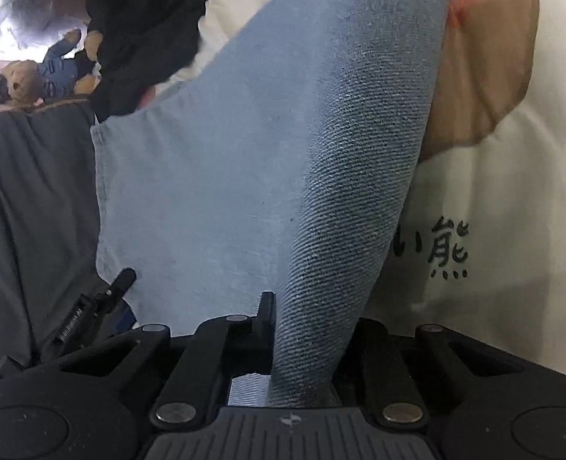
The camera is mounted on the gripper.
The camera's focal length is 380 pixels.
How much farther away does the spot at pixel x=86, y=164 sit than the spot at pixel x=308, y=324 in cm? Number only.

50.3

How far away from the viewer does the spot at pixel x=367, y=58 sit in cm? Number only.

8.8

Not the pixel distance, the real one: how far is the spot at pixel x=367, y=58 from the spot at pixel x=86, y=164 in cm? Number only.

62.2

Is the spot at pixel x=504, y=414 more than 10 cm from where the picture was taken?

nope

